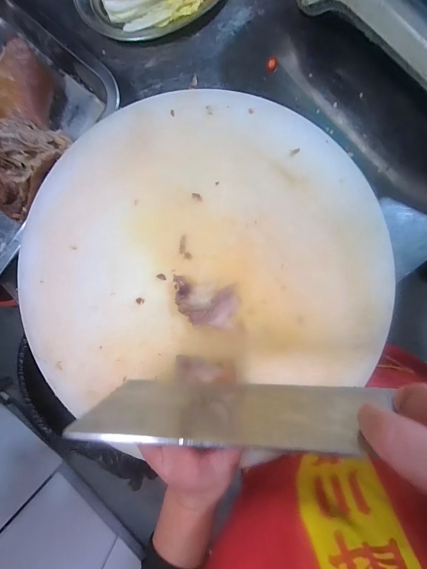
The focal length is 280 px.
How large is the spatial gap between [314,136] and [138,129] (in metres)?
0.168

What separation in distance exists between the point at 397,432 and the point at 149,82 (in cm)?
42.4

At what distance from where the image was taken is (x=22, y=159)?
12.09 inches

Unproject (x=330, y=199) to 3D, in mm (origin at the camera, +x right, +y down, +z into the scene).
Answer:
(107, -77, 261)

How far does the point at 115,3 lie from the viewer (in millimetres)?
328

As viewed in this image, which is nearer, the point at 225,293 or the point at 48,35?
the point at 225,293

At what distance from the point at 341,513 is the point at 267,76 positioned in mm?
416

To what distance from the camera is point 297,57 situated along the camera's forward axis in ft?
1.088

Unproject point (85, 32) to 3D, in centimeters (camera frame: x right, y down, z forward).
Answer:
(-15.9, -31.0, 34.9)

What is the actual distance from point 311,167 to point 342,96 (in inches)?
5.44

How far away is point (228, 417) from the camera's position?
0.860 ft

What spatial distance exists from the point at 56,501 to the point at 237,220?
1.472 meters

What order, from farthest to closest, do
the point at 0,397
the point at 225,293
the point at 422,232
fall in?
1. the point at 0,397
2. the point at 422,232
3. the point at 225,293

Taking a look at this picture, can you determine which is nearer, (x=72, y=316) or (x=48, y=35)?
(x=72, y=316)

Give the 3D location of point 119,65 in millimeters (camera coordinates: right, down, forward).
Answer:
(-117, -272, 353)

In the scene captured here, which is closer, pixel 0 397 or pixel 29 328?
pixel 29 328

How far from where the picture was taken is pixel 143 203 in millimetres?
279

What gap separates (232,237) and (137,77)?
10.00 inches

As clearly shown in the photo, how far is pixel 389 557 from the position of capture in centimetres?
13.5

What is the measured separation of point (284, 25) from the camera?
32.9 cm

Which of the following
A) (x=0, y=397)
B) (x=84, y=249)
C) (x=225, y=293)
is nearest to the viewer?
(x=225, y=293)

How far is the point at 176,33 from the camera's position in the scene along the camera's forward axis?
1.123 ft

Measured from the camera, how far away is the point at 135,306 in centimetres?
28.6
